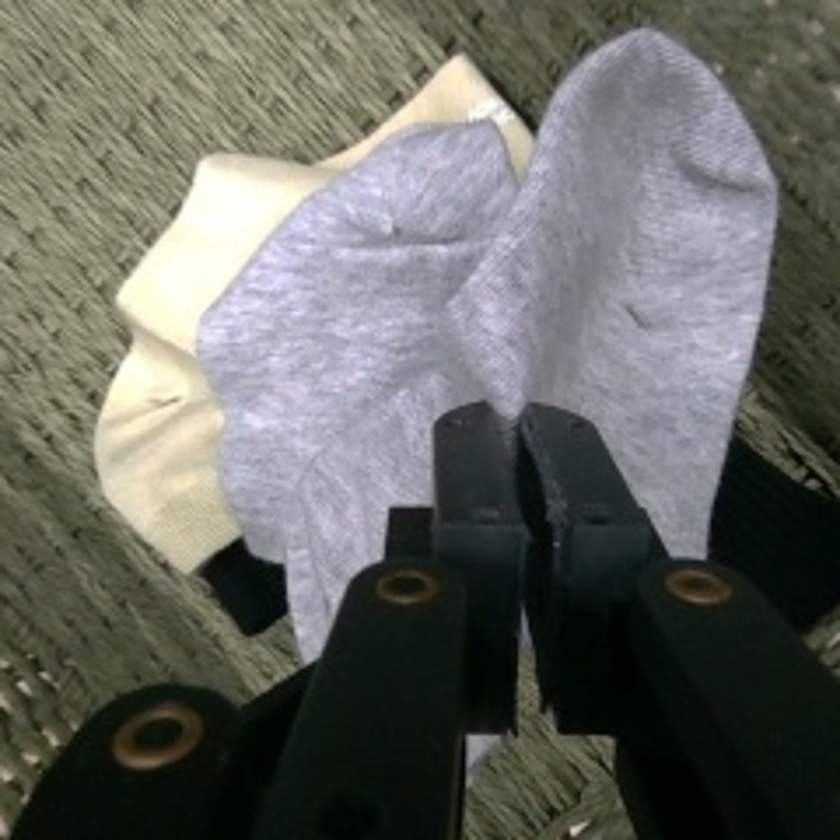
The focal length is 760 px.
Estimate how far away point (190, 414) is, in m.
0.192
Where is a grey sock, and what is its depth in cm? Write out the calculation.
Pixel: (400, 334)
Endpoints: (225, 410), (766, 265)
Apparent size = sqrt((766 - 225)**2 + (410 - 265)**2) = 560 px
True size ~ 12.1 cm
Depth = focal length * true size / apparent size = 760 * 12.1 / 560 = 16.4 cm
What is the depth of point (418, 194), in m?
0.150
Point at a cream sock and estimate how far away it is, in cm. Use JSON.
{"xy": [155, 421], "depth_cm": 20.0}
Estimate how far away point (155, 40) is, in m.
0.215
